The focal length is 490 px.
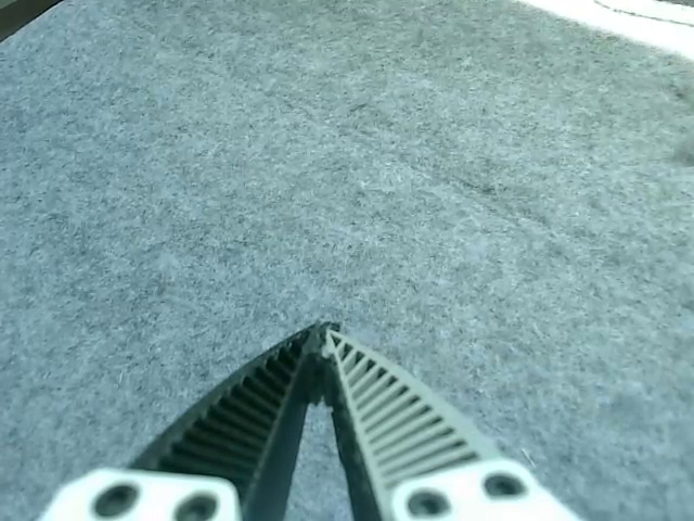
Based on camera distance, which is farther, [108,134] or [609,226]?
[108,134]

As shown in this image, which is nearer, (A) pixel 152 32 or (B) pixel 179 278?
(B) pixel 179 278

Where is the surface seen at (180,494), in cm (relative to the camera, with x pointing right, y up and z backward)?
(-2.4, -3.4, -7.2)

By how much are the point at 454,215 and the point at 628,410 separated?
0.10 metres

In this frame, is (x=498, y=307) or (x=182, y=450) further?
(x=498, y=307)

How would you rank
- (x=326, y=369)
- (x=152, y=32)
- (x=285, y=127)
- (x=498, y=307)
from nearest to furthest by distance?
(x=326, y=369) → (x=498, y=307) → (x=285, y=127) → (x=152, y=32)

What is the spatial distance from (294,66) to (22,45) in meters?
0.21

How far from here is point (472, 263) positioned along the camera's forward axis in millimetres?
214

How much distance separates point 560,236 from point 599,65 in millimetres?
120

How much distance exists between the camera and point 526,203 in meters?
0.23

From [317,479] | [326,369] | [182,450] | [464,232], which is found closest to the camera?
[182,450]

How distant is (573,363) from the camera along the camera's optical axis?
0.19 metres

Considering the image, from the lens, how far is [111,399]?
0.648 feet

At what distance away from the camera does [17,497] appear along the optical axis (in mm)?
180

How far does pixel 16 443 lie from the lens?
19.2 centimetres

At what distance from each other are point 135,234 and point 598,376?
0.21 meters

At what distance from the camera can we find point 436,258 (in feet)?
0.71

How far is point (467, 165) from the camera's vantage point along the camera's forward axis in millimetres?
243

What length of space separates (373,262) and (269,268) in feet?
0.16

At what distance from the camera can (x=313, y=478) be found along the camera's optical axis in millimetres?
174

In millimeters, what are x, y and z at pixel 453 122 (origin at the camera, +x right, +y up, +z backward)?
(57, 73, -260)

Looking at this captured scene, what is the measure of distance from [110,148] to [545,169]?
235mm

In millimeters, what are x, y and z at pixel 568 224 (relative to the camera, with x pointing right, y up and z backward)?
(99, 16, -219)
